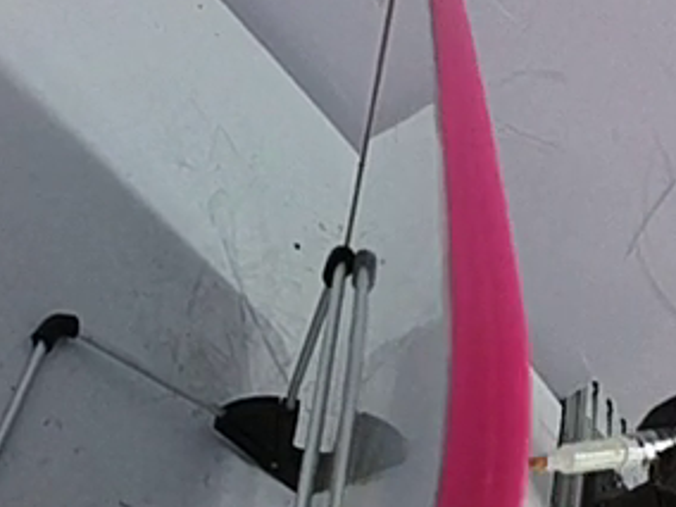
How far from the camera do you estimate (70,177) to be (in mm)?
435

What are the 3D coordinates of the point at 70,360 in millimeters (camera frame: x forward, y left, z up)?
(359, 124, -49)

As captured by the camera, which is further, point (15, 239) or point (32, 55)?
point (32, 55)

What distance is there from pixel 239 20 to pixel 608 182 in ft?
1.259

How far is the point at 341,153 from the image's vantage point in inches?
28.55

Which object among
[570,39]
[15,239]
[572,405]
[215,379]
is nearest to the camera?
[15,239]

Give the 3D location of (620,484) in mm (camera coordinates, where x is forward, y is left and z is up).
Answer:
(688, -260, -205)

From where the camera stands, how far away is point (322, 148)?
0.707 meters

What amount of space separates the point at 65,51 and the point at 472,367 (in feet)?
1.625

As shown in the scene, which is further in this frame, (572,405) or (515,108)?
(572,405)

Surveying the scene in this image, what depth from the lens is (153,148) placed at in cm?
51.3

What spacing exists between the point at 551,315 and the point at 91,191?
49.7 centimetres

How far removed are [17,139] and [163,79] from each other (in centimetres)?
17.2

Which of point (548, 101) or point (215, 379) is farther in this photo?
point (548, 101)

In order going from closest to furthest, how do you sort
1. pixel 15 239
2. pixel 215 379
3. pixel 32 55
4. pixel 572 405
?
pixel 15 239 → pixel 215 379 → pixel 32 55 → pixel 572 405

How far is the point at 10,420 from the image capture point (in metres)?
0.313

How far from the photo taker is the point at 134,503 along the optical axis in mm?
339

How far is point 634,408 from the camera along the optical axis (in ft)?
2.584

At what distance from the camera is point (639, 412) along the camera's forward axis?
788mm

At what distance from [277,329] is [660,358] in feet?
1.478

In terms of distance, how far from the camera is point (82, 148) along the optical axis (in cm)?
45.6

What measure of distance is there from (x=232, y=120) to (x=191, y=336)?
0.232 m

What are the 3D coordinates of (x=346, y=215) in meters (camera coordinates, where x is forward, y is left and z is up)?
(0.660, -0.007, 0.031)
